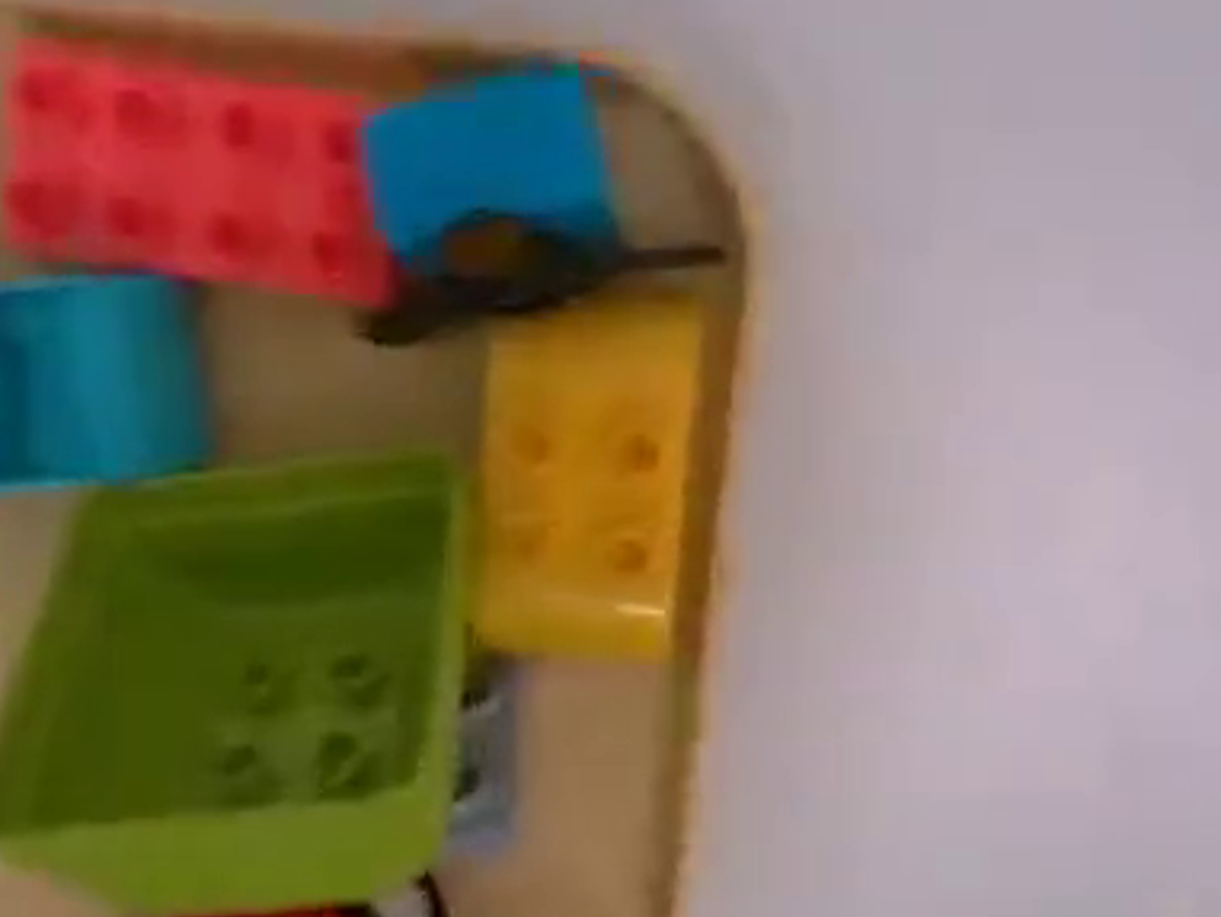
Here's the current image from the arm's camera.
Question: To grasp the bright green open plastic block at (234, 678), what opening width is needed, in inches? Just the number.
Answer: 2.5

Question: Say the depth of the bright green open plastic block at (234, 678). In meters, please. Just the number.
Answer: 0.190

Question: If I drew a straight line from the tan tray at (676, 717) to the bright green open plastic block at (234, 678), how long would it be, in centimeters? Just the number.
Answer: 7.3

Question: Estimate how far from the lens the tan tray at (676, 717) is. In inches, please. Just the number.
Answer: 8.6

